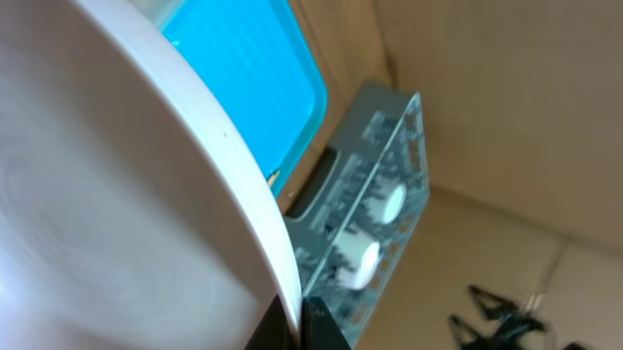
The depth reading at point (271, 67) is 47.0 centimetres.
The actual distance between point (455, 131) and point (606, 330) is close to 69.7 centimetres.
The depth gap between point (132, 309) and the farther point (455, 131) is 73.8 centimetres.
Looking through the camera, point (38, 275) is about 14.1 centimetres away.
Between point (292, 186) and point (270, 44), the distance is 24.8 centimetres.
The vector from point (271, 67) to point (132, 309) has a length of 38.1 centimetres.
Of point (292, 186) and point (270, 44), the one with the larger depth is point (292, 186).
